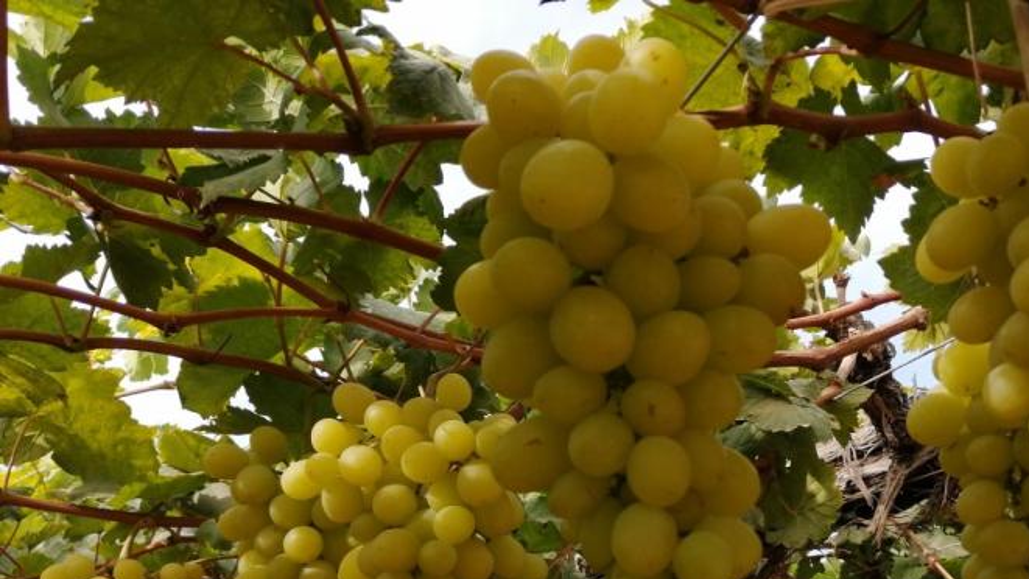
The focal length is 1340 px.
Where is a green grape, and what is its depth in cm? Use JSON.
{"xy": [567, 185], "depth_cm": 31.9}
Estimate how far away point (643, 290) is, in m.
0.334
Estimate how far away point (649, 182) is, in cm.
32.8
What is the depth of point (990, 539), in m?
0.353
